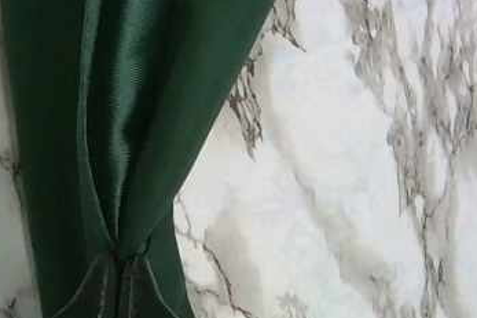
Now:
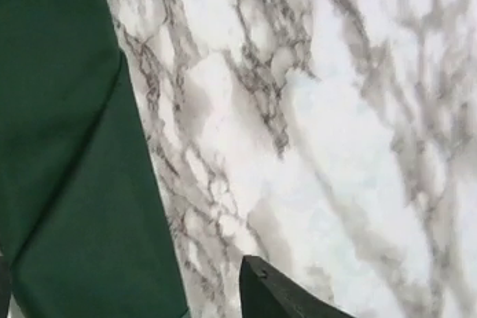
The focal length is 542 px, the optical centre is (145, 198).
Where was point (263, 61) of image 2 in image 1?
hidden
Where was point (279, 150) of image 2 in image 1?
[249, 145]
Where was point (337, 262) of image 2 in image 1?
[316, 287]
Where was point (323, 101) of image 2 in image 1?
[309, 78]
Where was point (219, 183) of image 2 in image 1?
hidden
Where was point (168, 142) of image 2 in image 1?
hidden
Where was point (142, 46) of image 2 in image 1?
out of view
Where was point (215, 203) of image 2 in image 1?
hidden
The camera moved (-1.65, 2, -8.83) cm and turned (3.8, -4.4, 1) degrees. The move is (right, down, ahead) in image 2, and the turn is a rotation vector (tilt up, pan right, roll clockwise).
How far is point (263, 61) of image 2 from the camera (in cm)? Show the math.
Match in image 1: hidden, so can't triangulate
Depth by eye ≈ 31.9 cm
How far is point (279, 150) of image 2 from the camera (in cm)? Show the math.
Match in image 1: (249, 145)
Lens distortion: small
Without the rotation = (249, 145) rotated by (-3.8, 4.4, -1) degrees = (292, 178)
Disparity in y = 178 - 150 = 28 px
Pixels from centre = 178 - 198 = -20 px
Depth = (focal length * move down - pixels from centre * move ahead) / disparity = (542 * 2 - (-20) * (-8.83)) / 28 = (1084 - 176.6) / 28 = 907.4 / 28 = 32.4 cm
